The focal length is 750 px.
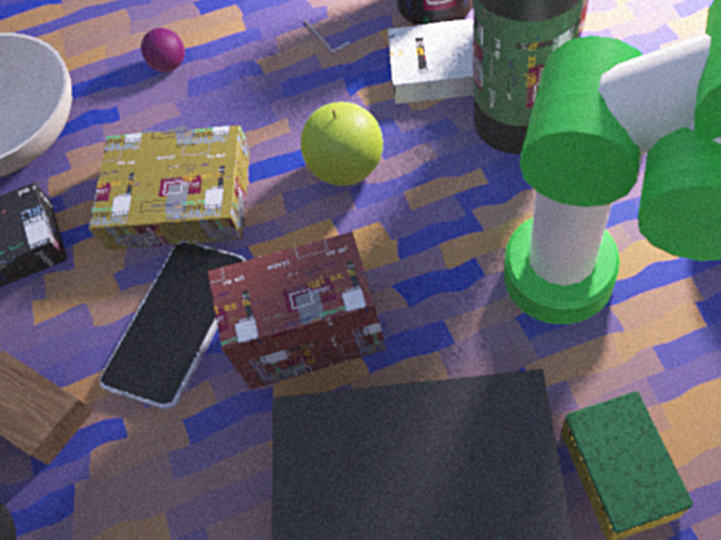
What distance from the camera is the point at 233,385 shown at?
61.5 centimetres

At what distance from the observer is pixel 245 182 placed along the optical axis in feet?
2.34

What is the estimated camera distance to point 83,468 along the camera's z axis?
23.49 inches

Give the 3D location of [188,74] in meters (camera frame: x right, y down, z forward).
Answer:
(-0.176, -0.202, 0.805)

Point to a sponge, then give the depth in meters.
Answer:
(624, 466), 0.498 meters

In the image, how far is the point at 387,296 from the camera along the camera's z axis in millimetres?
637

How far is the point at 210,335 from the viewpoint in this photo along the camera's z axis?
63.6 centimetres

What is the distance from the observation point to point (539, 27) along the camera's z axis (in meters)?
0.57

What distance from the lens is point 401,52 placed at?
74.4 centimetres

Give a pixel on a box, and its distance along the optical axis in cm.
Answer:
[5,238], 68.5 cm

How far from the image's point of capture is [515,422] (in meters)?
0.52

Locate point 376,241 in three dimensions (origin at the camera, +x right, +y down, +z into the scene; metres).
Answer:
(0.015, -0.025, 0.667)
